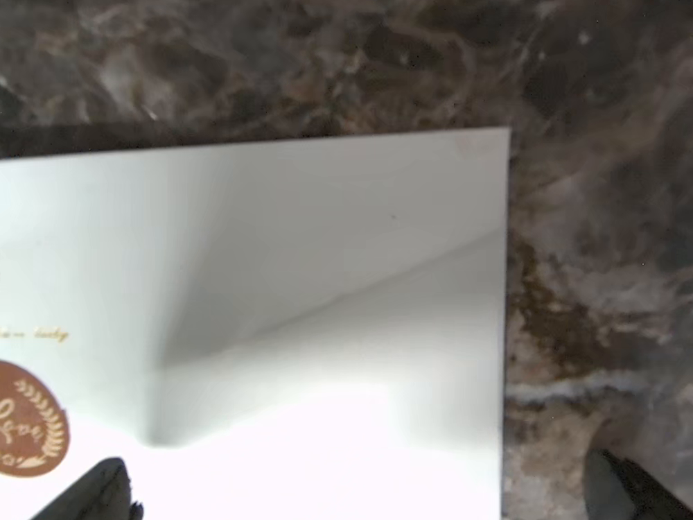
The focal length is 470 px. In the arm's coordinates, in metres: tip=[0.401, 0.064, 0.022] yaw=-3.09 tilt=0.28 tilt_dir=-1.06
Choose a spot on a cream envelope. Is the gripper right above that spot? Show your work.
Cream envelope: pixel (229, 315)
Going straight down, the gripper lands at: (365, 450)
Offset right in the picture ~ -0.030 m
Offset up in the picture ~ 0.028 m
Picture right, in the arm's axes = (cos(yaw), sin(yaw)) = (cos(-3.09), sin(-3.09)) = (-0.999, -0.052)
Picture up, in the arm's axes = (-sin(yaw), cos(yaw)) = (0.052, -0.999)
Move = offset right * picture right + offset up * picture up = -0.030 * (-0.999, -0.052) + 0.028 * (0.052, -0.999) = (0.031, -0.026) m
Goal = tip + move = (0.401, 0.064) + (0.031, -0.026) = (0.432, 0.038) m
Length of the move = sqrt(0.031**2 + (-0.026)**2) = 0.040 m
Lined up (within 0.02 m)? 0.040 >= 0.02, so no
